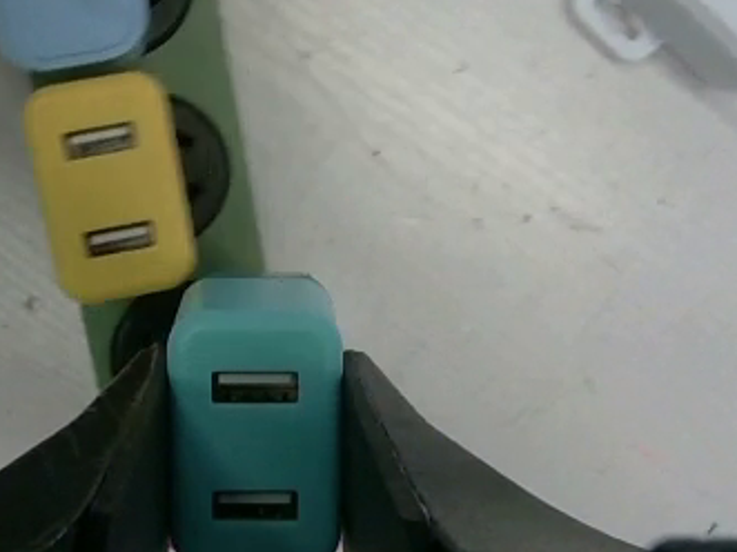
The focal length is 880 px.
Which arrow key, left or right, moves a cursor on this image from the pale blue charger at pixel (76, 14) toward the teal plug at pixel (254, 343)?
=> Right.
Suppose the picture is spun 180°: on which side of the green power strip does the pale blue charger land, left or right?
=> Right.
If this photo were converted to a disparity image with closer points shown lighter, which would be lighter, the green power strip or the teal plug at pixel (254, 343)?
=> The teal plug.
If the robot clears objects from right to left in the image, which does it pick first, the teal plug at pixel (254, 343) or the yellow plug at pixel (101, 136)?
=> The teal plug.
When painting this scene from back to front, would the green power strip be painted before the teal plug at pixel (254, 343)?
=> Yes.
